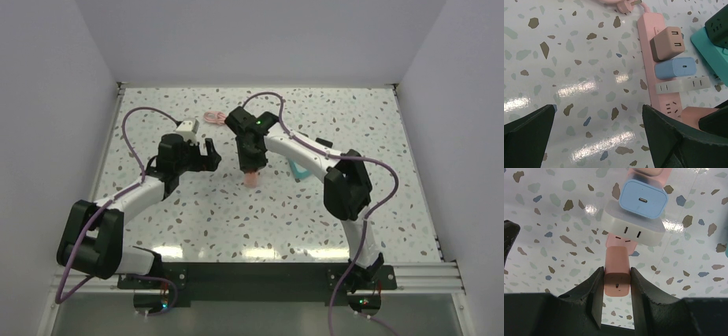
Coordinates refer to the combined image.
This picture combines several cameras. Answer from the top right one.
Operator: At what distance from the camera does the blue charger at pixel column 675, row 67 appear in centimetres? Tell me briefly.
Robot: 21.1 centimeters from the camera.
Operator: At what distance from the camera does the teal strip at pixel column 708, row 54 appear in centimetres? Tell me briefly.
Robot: 30.6 centimeters from the camera.
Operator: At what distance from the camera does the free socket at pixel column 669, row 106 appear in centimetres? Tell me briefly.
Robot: 24.7 centimeters from the camera.
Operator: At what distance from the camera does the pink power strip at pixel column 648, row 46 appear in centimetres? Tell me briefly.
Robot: 25.9 centimeters from the camera.
